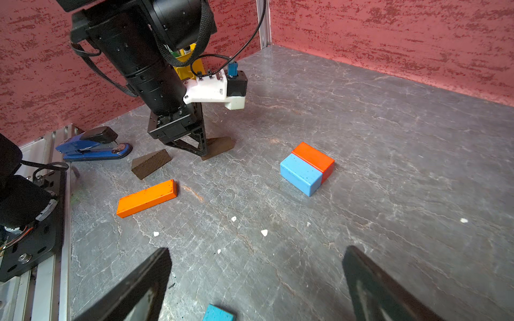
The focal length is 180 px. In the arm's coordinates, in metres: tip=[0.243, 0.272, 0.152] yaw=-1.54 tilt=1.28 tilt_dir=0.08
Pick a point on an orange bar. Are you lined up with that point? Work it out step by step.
Orange bar: at (140, 201)
Where the gripper would land if lowered vertically: (274, 309)
Error right in the image ≈ -0.204 m
Error up in the image ≈ 0.127 m
Image right, in the arm's axes = (cos(yaw), sin(yaw)) = (cos(-1.54), sin(-1.54)) = (0.031, -1.000)
Image up, in the arm's axes = (-sin(yaw), cos(yaw)) = (1.000, 0.031)
Move = error right * image right + error up * image up = -0.204 * (0.031, -1.000) + 0.127 * (1.000, 0.031) = (0.121, 0.208) m
Target = tip + move = (0.243, 0.272) + (0.121, 0.208) = (0.364, 0.480) m
Distance to move = sqrt(0.121^2 + 0.208^2) = 0.241 m
Lined up (within 0.02 m)? 0.241 >= 0.02, so no
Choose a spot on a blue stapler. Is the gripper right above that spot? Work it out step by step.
Blue stapler: at (93, 145)
Where the gripper would land if lowered vertically: (274, 309)
Error right in the image ≈ -0.353 m
Error up in the image ≈ 0.248 m
Image right, in the arm's axes = (cos(yaw), sin(yaw)) = (cos(-1.54), sin(-1.54)) = (0.031, -1.000)
Image up, in the arm's axes = (-sin(yaw), cos(yaw)) = (1.000, 0.031)
Move = error right * image right + error up * image up = -0.353 * (0.031, -1.000) + 0.248 * (1.000, 0.031) = (0.237, 0.361) m
Target = tip + move = (0.243, 0.272) + (0.237, 0.361) = (0.480, 0.633) m
Distance to move = sqrt(0.237^2 + 0.361^2) = 0.432 m
Lined up (within 0.02 m)? 0.432 >= 0.02, so no
